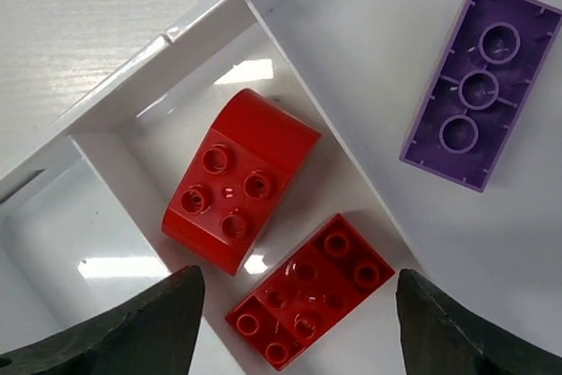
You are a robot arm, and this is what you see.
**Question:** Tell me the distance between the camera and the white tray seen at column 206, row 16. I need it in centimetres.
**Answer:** 15.3

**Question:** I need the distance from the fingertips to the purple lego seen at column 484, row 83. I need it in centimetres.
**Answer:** 9.1

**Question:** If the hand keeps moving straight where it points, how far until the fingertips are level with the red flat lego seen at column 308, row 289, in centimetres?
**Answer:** 1.7

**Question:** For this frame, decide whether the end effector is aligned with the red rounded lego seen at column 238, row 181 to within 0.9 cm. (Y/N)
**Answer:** N

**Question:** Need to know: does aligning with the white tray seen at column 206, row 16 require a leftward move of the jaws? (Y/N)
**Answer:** Y

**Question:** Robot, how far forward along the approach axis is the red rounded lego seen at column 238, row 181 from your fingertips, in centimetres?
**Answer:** 3.1

